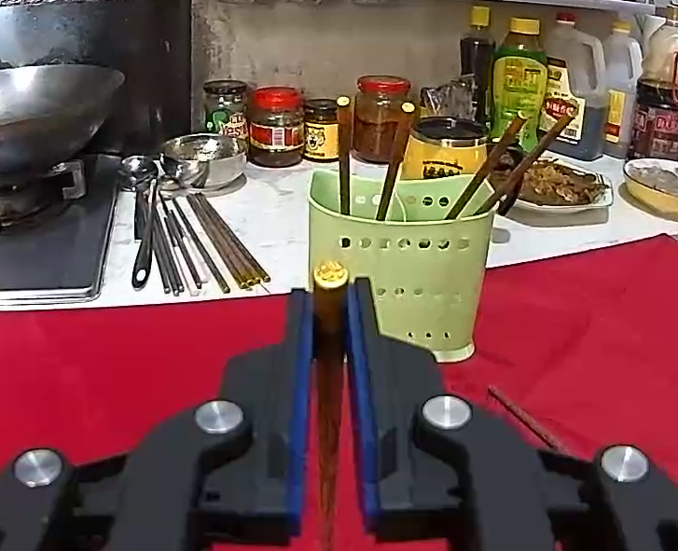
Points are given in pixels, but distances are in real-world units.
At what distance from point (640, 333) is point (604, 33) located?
69.4 cm

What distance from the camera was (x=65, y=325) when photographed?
468 millimetres

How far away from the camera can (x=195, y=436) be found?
0.253 feet

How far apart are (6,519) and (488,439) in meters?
0.063

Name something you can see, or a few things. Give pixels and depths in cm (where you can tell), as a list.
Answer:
- wok (16, 122)
- green holder (400, 261): 41.9 cm
- brown chopstick (327, 433)

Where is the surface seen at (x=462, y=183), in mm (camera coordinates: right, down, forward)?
(103, -75, 470)

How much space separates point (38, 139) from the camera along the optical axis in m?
0.525

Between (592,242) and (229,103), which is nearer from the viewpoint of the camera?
(592,242)

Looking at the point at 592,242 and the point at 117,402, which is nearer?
the point at 117,402

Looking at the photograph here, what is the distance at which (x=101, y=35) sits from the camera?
0.755 meters

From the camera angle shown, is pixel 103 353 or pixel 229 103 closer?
pixel 103 353

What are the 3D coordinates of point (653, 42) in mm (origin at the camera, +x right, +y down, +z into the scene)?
(562, -384, 841)

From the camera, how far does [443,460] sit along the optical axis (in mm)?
78

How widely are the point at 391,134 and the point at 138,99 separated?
0.402 m

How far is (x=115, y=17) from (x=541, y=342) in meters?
0.725

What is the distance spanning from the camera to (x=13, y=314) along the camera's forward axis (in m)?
0.468

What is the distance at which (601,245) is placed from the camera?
0.659 m

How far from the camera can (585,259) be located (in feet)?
2.028
